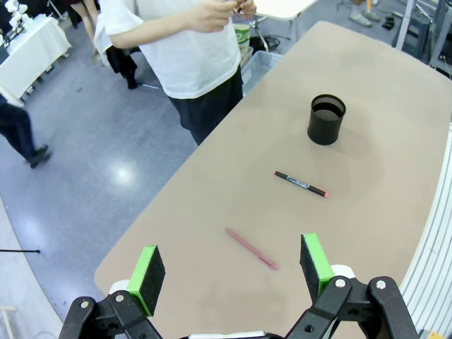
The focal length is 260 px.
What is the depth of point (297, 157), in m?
0.61
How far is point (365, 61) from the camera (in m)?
0.73
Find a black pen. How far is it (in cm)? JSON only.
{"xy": [301, 184], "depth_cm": 57.0}
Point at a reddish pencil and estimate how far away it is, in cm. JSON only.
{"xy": [251, 248], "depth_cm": 52.8}
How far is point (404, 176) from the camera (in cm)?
53.3
